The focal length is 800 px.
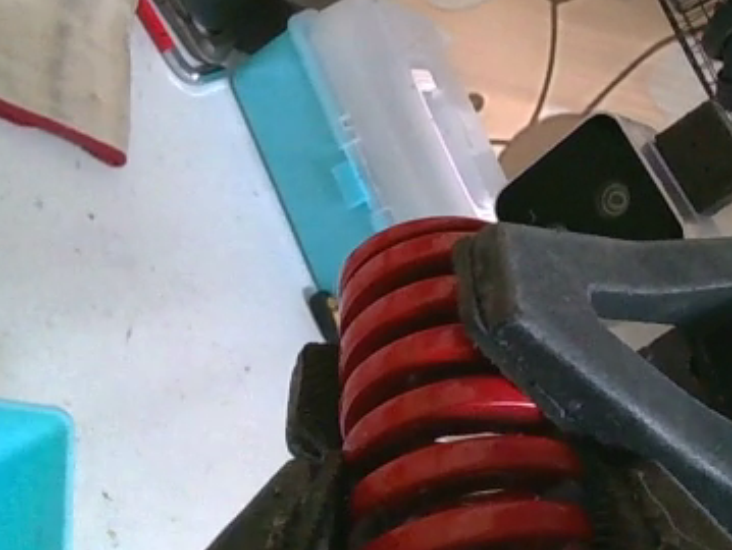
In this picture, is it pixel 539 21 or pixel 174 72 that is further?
pixel 539 21

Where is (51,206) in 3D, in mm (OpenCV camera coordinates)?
(-160, -36, 433)

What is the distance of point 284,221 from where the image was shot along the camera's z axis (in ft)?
1.973

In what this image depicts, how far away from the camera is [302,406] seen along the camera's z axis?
11.7cm

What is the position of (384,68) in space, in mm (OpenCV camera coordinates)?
(13, -145, 553)

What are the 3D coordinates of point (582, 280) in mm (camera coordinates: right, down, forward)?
(25, 1, 90)

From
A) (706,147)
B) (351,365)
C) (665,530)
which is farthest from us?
(706,147)

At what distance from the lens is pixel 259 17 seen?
0.635m

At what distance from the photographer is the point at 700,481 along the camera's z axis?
8.3 cm

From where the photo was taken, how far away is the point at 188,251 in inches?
19.85

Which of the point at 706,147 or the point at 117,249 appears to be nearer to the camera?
the point at 706,147

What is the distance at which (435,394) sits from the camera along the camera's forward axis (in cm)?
8.7

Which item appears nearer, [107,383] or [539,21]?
[107,383]

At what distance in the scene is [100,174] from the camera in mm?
470

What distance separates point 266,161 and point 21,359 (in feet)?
0.871

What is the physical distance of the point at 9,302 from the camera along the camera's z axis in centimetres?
39.1

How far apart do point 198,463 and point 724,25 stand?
0.396 meters

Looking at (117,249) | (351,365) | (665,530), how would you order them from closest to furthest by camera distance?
(665,530), (351,365), (117,249)

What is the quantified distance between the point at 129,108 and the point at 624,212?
1.283ft

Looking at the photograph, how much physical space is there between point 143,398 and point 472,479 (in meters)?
0.374

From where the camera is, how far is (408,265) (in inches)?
3.99

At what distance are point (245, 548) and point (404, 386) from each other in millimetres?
28

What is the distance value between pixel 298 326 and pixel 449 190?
141 millimetres
